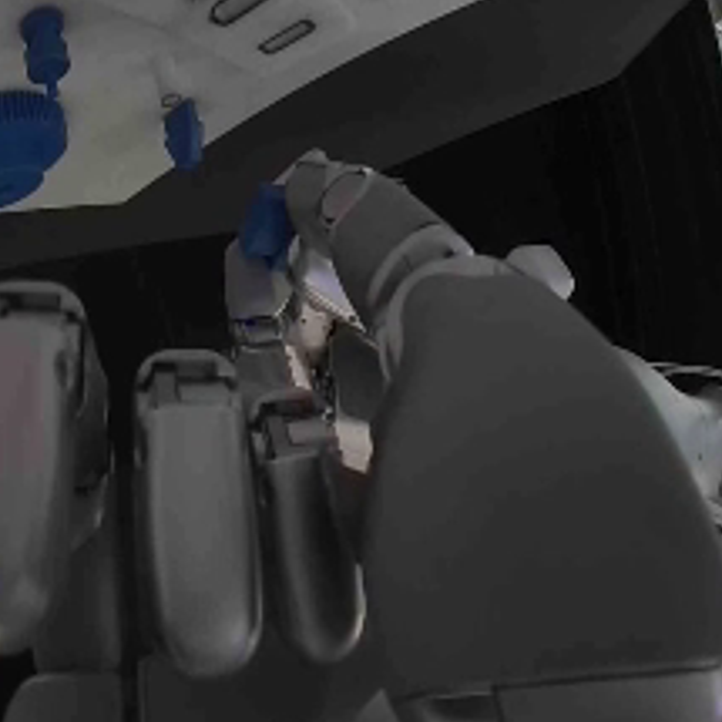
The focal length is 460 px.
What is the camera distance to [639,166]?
1113mm

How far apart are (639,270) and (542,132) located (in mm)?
437

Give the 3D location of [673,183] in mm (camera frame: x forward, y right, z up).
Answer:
(1089, 916, 410)

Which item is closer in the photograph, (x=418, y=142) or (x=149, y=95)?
(x=149, y=95)

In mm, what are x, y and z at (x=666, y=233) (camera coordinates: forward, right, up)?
(1120, 897, 293)

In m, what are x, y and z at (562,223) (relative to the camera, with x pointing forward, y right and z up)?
(1.146, 0.557, 0.301)

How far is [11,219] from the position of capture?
0.234 metres

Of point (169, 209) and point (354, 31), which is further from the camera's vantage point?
point (169, 209)

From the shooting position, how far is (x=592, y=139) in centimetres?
115.4

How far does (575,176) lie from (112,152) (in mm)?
1254

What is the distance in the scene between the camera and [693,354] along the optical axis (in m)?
1.137

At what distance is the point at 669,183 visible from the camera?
1.093m

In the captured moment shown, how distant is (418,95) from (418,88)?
0.66 inches

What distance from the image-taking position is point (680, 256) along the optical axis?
111.6cm

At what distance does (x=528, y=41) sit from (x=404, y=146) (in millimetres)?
247

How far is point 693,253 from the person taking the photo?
1098 mm

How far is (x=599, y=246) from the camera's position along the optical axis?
47.42 inches

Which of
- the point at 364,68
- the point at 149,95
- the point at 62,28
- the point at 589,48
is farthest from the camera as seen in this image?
the point at 589,48

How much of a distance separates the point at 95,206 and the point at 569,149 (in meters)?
1.223

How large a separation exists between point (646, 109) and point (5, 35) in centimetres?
145.6

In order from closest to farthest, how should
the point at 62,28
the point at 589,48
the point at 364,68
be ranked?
the point at 62,28, the point at 364,68, the point at 589,48

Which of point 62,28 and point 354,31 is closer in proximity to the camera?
point 62,28

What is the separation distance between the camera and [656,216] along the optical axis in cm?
112.2
